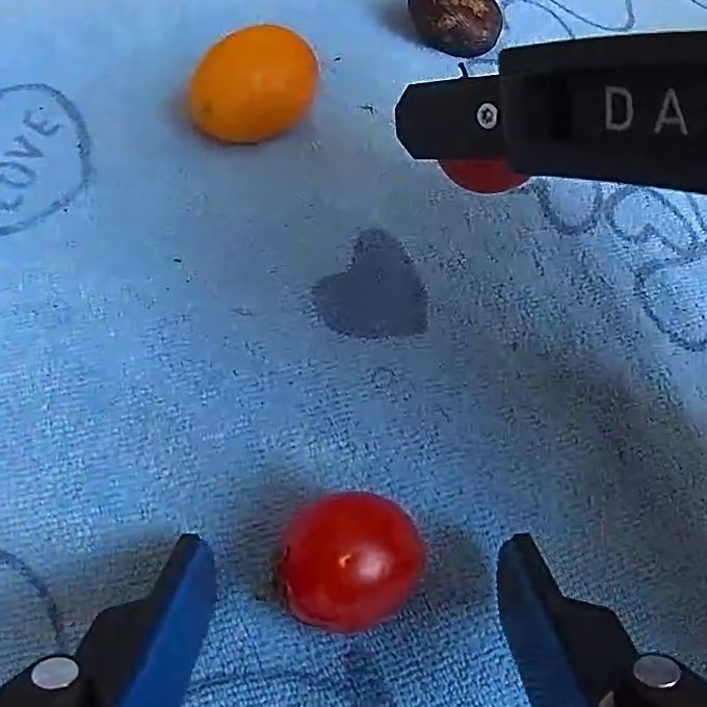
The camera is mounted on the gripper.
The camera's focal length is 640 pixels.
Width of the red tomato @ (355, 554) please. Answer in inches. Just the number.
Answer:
1.0
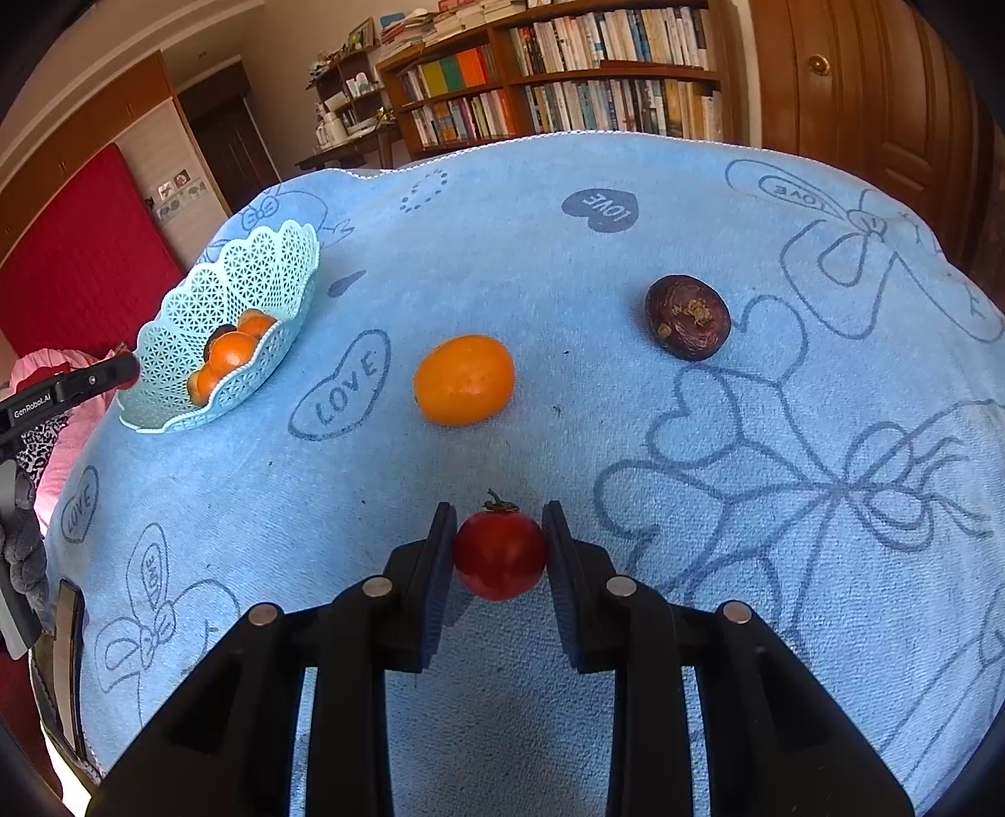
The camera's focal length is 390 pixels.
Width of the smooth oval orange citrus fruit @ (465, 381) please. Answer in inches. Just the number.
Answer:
1.7
